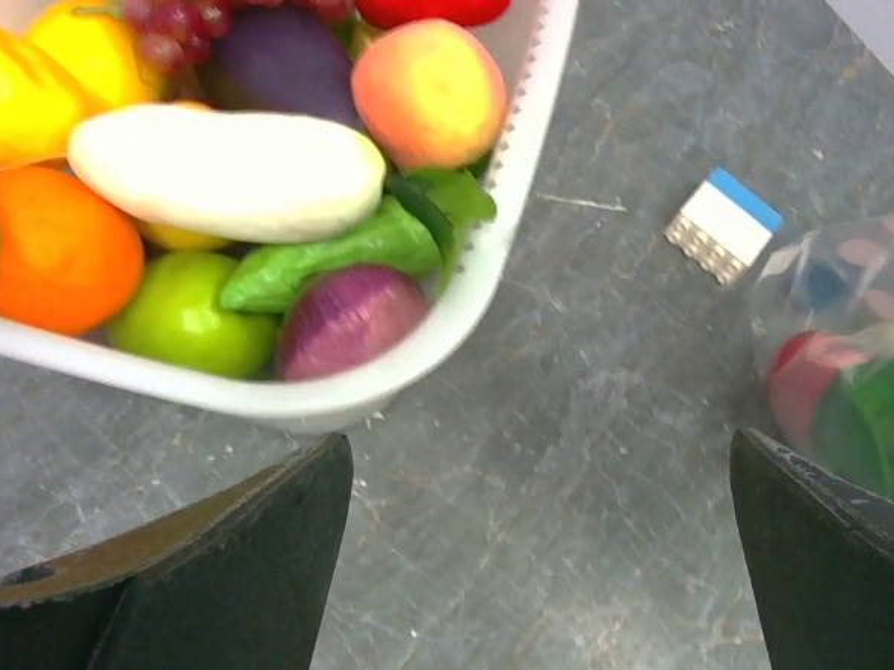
gripper opening for the pale white vegetable	5.4 cm.
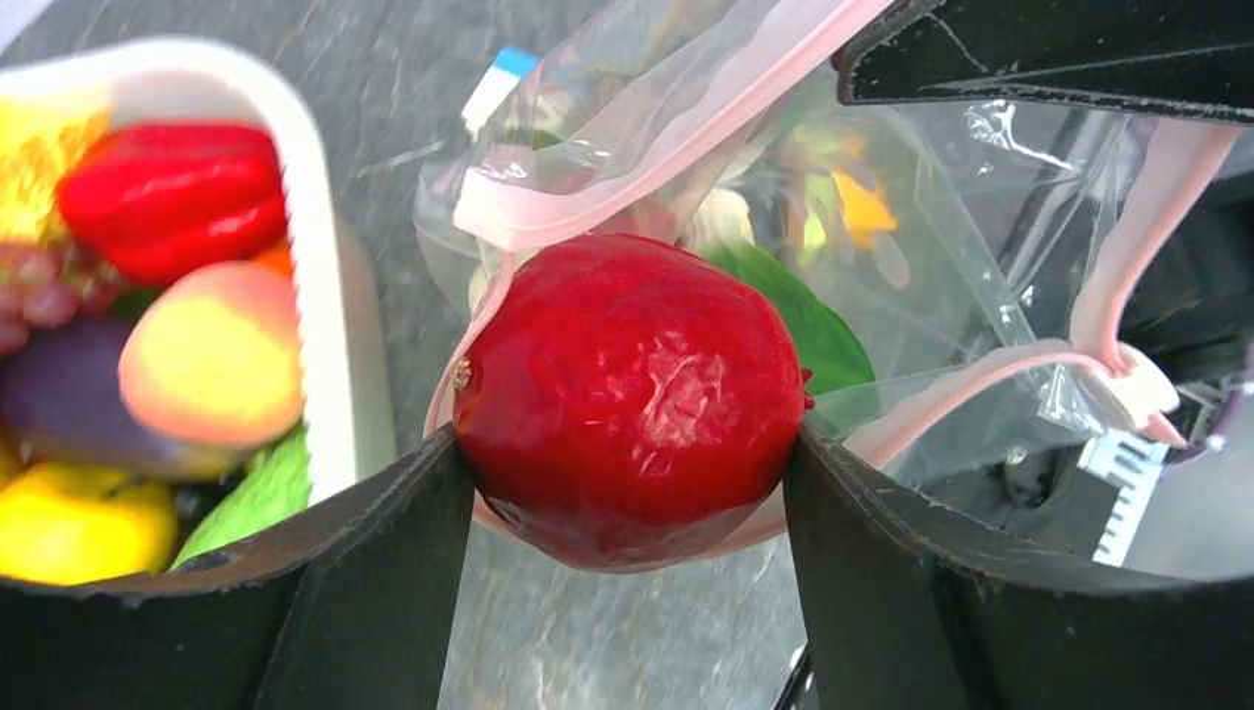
gripper opening for the red fruit seen at [629, 398]	6.3 cm.
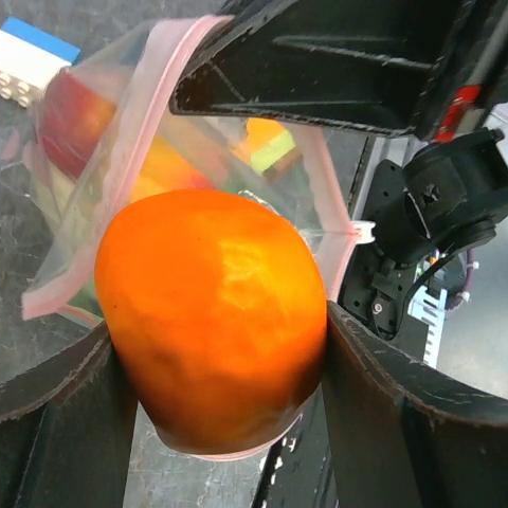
gripper opening for the orange toy fruit seen at [209, 285]	5.2 cm.
